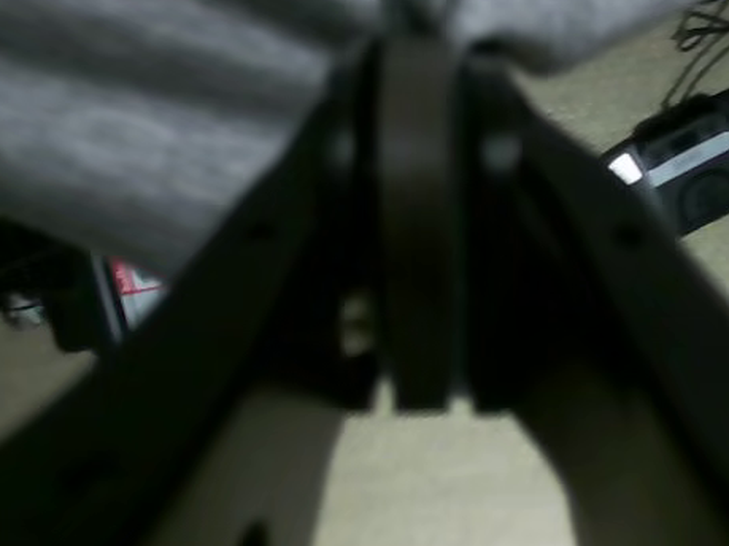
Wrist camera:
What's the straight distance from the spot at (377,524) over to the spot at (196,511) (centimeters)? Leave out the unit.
103.4
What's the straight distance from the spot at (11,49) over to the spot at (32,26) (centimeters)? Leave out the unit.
0.6
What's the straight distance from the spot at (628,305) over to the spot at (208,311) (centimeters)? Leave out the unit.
3.6
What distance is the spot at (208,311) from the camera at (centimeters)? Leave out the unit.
7.7
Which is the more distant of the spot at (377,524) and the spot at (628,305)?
spot at (377,524)
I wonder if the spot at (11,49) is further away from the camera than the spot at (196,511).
yes
